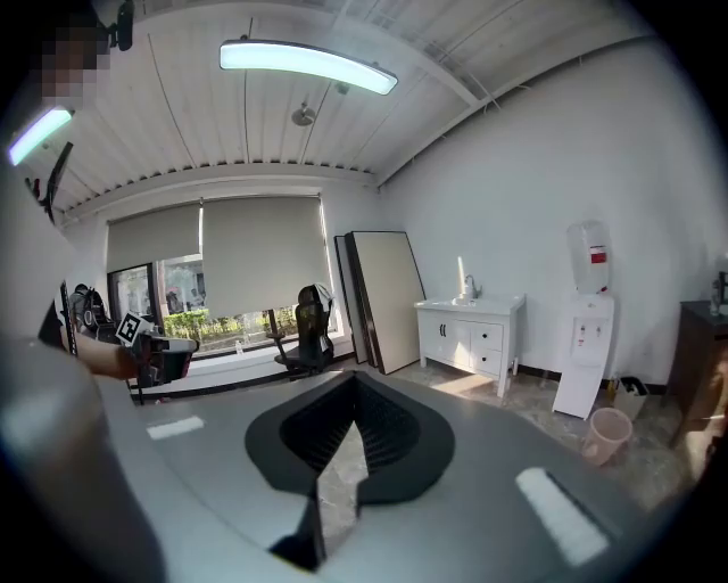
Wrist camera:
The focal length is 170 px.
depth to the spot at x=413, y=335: 7ft
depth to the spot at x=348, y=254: 8ft
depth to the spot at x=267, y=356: 6ft
